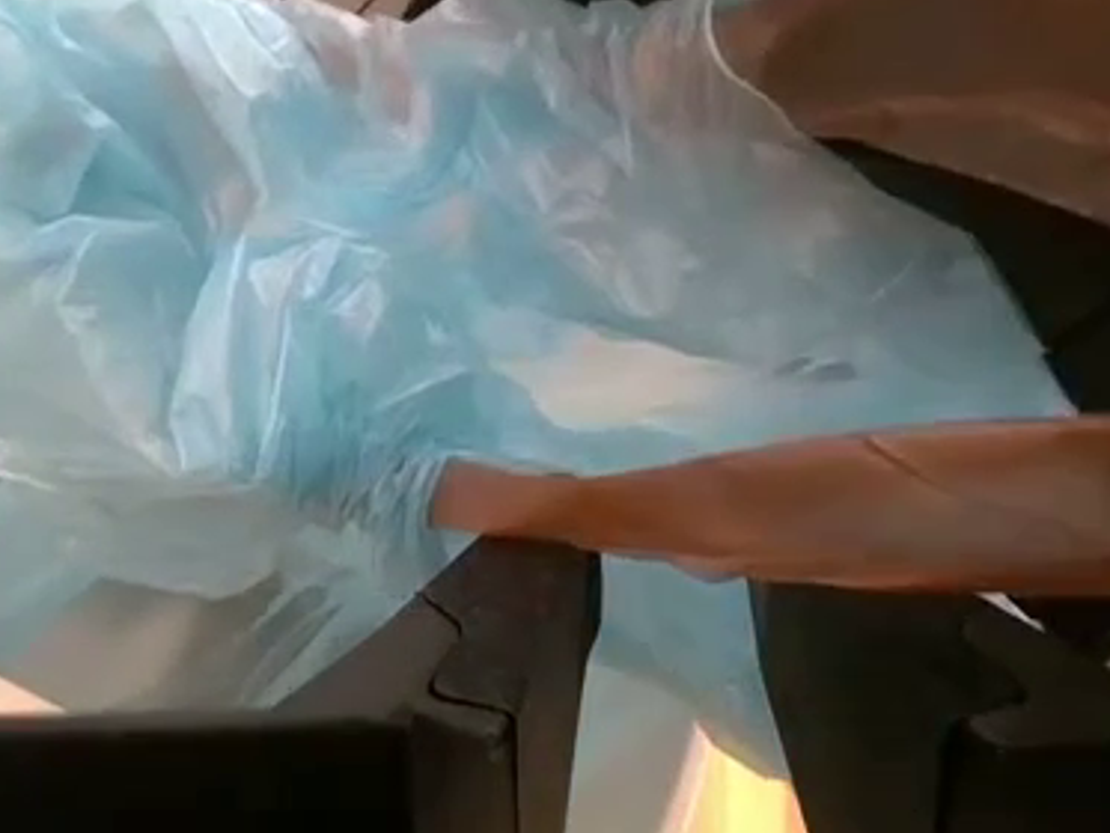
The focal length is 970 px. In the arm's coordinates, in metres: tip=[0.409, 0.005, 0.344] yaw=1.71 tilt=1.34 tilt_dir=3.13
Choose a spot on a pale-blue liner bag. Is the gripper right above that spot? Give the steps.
Pale-blue liner bag: pixel (310, 257)
Where the gripper would land: (674, 523)
Gap right in the image ≈ -0.048 m
Gap up in the image ≈ 0.042 m
Image right, in the arm's axes = (cos(yaw), sin(yaw)) = (cos(1.71), sin(1.71)) = (-0.139, 0.990)
Image up, in the arm's axes = (-sin(yaw), cos(yaw)) = (-0.990, -0.139)
Move = gap right × image right + gap up × image up = -0.048 × (-0.139, 0.990) + 0.042 × (-0.990, -0.139) = (-0.035, -0.053) m
Target = tip + move = (0.409, 0.005) + (-0.035, -0.053) = (0.374, -0.048) m
Distance to move = √((-0.035)² + (-0.053)²) = 0.064 m
Lined up (within 0.02 m)? 0.064 ≥ 0.02, so no
